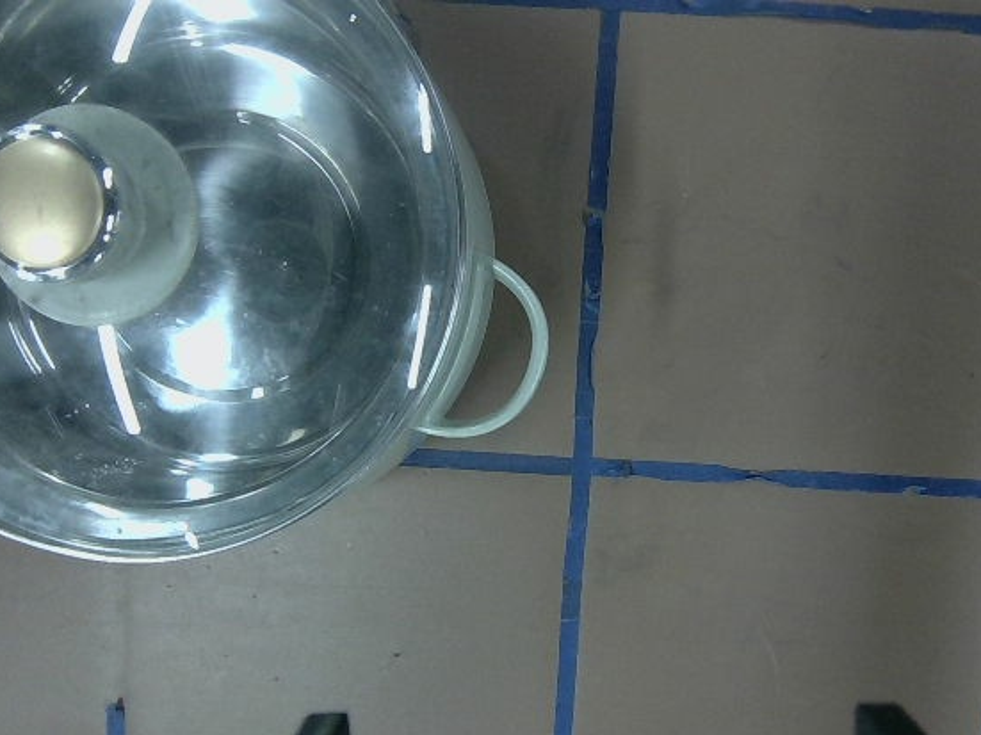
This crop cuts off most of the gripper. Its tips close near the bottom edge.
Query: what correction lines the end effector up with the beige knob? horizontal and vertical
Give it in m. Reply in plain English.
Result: About 0.153 m left and 0.115 m up.
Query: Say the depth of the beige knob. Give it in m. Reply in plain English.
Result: Around 0.234 m.
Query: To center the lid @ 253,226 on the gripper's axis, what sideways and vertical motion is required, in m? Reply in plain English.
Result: Move the gripper 0.138 m left and 0.123 m up.
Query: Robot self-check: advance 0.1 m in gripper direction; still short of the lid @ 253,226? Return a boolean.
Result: True
